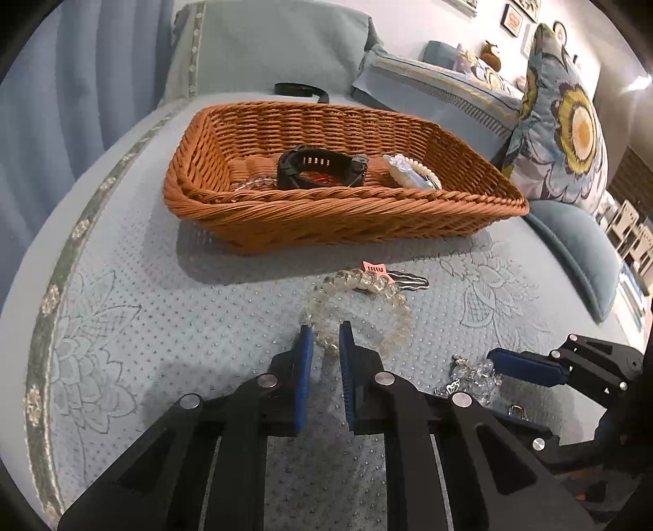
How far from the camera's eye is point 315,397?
0.358ft

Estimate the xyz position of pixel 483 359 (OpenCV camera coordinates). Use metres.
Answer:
(0.102, 0.058, 0.132)

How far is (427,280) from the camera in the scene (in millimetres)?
170

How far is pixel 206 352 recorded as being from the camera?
113 mm

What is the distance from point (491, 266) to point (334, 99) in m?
0.745

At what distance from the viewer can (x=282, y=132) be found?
0.233 metres

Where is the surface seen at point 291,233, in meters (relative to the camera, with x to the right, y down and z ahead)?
(-0.020, -0.021, 0.141)

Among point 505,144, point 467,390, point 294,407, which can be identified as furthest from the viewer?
point 505,144

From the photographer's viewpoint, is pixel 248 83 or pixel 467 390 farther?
pixel 248 83

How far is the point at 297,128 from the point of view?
0.235 meters

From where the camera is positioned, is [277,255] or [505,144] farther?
[505,144]

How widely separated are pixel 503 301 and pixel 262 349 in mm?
188

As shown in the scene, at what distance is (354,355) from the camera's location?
94 millimetres

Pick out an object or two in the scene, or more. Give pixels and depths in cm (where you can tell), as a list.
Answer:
- clear bead bracelet [359, 311]
- bedspread [61, 266]
- black band [302, 91]
- basket [327, 213]: 10.9 cm
- black watch [318, 168]: 18.8 cm
- pearl bracelet [412, 172]

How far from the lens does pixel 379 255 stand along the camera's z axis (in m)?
0.179

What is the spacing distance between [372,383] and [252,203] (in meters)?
0.083

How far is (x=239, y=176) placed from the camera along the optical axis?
0.201m

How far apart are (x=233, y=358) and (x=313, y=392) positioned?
0.141 ft
